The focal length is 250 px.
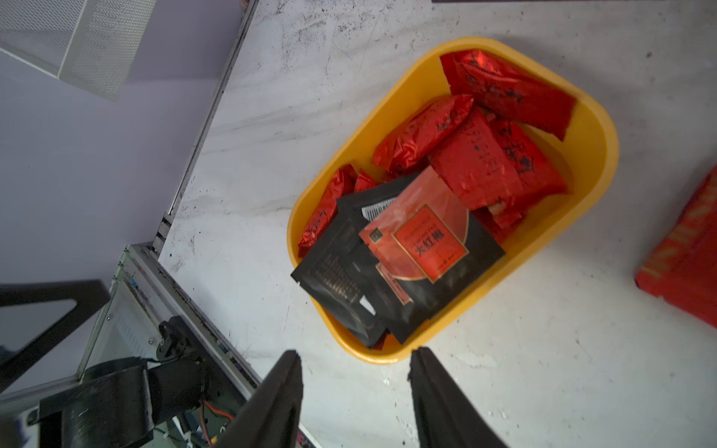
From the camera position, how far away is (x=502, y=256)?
0.649 ft

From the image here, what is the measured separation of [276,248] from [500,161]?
27.4 centimetres

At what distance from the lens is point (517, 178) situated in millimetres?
183

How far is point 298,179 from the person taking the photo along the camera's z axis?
0.34 m

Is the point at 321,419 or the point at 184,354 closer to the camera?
the point at 321,419

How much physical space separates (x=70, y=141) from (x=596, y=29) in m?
0.67

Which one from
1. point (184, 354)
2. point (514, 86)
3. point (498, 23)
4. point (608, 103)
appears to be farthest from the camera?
point (184, 354)

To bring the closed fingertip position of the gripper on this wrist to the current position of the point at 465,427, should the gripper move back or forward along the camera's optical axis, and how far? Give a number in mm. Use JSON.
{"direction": "back", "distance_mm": 35}

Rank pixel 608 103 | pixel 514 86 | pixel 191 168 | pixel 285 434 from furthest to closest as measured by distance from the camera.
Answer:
pixel 191 168 > pixel 608 103 > pixel 514 86 > pixel 285 434

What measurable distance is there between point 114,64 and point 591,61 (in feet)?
1.62

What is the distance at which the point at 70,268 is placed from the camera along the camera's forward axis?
0.45 metres

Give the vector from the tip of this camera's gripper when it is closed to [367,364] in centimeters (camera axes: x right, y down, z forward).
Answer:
(1.4, 9.3, 16.9)

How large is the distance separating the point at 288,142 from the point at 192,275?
0.26 metres

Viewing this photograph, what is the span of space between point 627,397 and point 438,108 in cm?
24.1

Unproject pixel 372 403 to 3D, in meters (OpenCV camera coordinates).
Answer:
(0.019, 0.176, 0.257)

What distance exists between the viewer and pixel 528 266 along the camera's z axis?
0.21 m

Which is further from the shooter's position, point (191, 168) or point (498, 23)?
point (191, 168)

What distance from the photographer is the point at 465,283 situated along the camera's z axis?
0.665 ft

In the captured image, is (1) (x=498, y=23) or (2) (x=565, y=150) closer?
(2) (x=565, y=150)

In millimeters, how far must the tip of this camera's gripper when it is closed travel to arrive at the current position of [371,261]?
120

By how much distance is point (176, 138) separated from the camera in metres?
0.49

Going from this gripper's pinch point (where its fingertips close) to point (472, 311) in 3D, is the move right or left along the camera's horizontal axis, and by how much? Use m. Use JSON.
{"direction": "right", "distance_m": 0.107}

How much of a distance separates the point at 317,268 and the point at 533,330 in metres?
0.19

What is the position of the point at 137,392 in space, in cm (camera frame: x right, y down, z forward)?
(-23.3, 17.5, 27.0)

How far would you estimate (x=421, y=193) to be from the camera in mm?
204

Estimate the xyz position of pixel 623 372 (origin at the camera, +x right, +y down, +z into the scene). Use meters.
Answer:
(0.196, 0.104, 0.182)

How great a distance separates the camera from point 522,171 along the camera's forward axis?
0.19 metres
